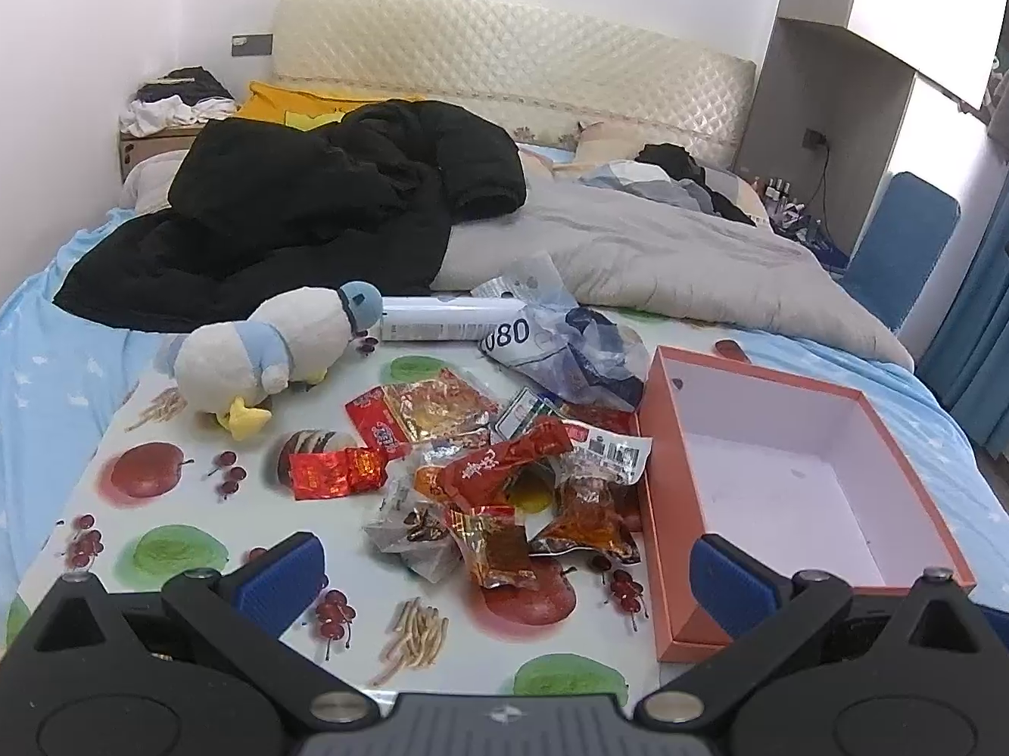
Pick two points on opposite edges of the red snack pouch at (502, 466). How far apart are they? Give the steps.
Actual size ≈ 13.3 cm
Endpoints: (446, 495), (567, 434)
Size in the image = sqrt((567 - 446)^2 + (495 - 434)^2) = 136 px
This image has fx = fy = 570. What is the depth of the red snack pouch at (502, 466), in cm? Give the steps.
Depth = focal length * actual size / size in the image = 570 * 13.3 / 136 = 55.7 cm
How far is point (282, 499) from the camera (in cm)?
51.4
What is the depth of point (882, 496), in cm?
56.0
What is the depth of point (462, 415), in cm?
64.7
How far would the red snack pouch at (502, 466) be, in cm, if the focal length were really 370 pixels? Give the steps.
Depth = focal length * actual size / size in the image = 370 * 13.3 / 136 = 36.2 cm
